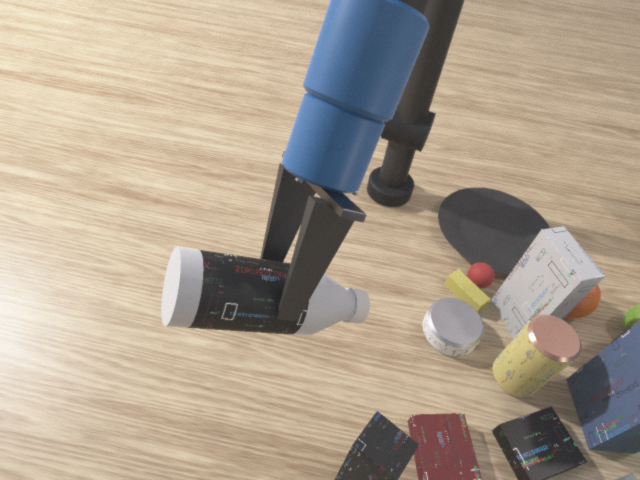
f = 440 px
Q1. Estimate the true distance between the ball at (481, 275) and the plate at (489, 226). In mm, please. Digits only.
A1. 160

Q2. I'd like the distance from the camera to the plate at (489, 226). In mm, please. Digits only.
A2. 832

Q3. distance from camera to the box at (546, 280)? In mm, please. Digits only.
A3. 597

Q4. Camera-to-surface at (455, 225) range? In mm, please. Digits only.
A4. 819

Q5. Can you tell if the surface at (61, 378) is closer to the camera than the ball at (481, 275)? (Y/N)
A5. Y

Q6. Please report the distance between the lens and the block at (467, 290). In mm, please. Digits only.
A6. 702

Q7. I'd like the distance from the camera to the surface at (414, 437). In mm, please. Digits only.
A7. 554

